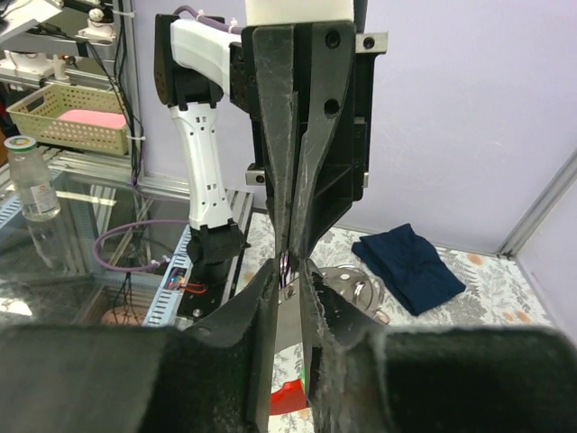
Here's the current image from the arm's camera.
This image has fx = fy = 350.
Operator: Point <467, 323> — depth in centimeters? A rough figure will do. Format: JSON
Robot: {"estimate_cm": 73}
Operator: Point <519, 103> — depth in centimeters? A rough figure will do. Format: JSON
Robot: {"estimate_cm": 74}
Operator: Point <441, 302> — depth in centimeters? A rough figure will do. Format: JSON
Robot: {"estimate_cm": 74}
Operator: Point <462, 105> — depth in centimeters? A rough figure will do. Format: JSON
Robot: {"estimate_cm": 75}
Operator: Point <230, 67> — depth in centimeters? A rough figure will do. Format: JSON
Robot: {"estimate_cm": 35}
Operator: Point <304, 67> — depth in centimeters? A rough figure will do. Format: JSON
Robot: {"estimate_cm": 18}
